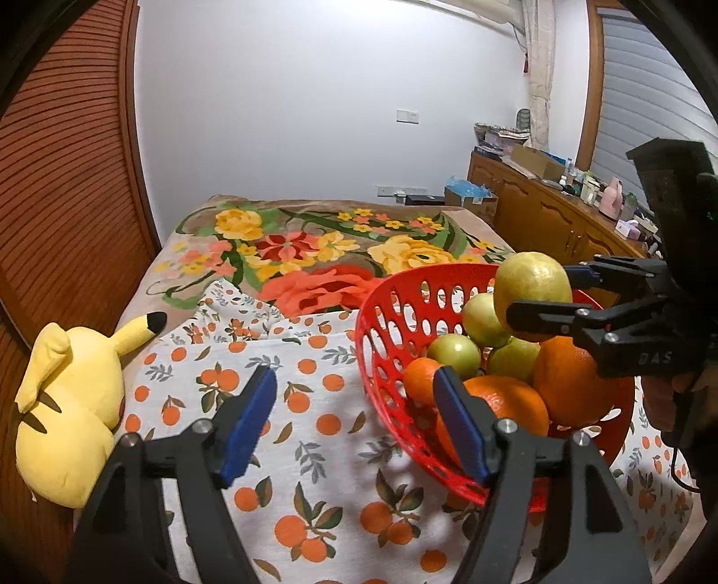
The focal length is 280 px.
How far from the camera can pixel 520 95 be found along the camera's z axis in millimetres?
1532

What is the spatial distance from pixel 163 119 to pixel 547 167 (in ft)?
8.379

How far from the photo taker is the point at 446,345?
231 millimetres

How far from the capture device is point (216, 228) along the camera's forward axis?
961 mm

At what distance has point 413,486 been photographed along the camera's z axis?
0.583 ft

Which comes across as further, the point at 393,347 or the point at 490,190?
the point at 490,190

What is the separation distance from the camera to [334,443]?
0.676 feet

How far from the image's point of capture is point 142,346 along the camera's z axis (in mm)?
469

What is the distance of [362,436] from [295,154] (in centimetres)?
193.5

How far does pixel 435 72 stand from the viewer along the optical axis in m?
1.424

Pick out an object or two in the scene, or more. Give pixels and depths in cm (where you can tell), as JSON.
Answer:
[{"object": "red perforated basket", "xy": [373, 315], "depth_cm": 19.8}, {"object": "slatted wooden door", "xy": [67, 180]}, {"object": "big yellow-green citrus", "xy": [532, 279], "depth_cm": 14.2}, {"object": "yellow plush toy", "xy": [67, 404]}, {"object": "floral blanket", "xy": [314, 247], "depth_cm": 97.1}, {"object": "orange-print cloth", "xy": [292, 427], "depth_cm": 21.5}]

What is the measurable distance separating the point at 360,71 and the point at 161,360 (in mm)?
1966

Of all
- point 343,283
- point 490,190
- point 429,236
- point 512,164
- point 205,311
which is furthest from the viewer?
point 490,190

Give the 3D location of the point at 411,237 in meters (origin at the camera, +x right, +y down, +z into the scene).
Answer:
(0.223, -0.244, 1.078)

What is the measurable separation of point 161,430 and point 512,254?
124.2 centimetres

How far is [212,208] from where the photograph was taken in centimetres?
102.7

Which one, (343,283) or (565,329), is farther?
(343,283)

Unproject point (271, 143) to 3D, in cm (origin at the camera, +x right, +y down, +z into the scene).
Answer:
(-58.6, -106.8, 163.4)
